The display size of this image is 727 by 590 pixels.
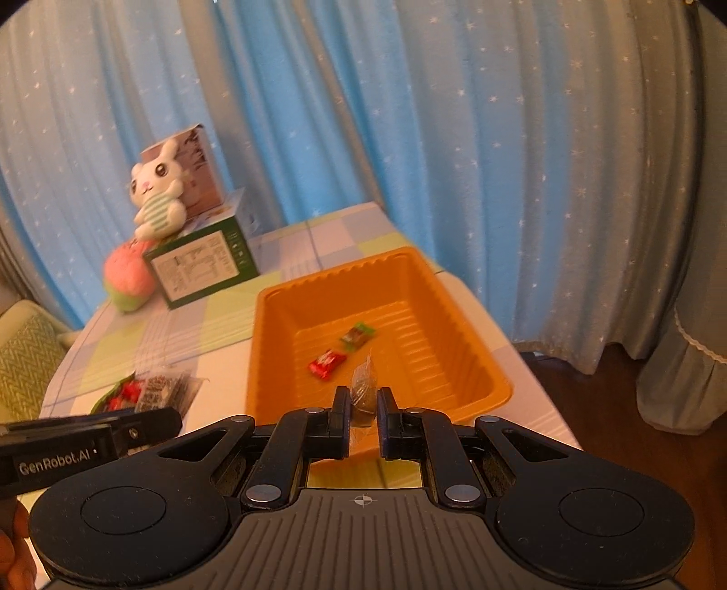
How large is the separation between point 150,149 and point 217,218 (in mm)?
246

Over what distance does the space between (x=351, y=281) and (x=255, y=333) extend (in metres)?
0.145

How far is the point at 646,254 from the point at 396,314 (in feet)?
3.445

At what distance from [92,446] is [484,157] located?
35.83 inches

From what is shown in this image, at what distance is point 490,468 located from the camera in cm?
7.2

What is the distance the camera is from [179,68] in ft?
2.086

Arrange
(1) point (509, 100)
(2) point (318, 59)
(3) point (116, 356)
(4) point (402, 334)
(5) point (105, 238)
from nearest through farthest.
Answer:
(4) point (402, 334) < (3) point (116, 356) < (2) point (318, 59) < (1) point (509, 100) < (5) point (105, 238)

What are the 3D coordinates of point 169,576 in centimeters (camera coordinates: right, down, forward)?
(-2.8, 3.8, 3.2)

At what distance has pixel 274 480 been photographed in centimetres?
6.0

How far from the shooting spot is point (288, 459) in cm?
6.9

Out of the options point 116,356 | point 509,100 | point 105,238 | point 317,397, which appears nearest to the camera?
point 317,397

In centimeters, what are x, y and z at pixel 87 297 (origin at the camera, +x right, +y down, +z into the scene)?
(-119.4, -7.0, 113.4)

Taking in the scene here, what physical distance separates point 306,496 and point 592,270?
1.144m

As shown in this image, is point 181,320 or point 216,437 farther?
point 181,320

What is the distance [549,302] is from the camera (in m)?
1.072

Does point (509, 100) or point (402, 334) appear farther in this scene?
point (509, 100)

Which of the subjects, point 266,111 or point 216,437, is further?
point 266,111

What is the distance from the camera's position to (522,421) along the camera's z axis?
0.910ft

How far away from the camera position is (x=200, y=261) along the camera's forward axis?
1.898 ft

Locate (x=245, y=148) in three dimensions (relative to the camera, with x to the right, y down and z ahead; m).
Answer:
(-0.278, -0.399, 0.717)

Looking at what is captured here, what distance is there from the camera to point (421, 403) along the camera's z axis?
1.076ft

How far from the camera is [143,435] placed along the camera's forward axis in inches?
5.42

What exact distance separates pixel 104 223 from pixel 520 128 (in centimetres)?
130.7
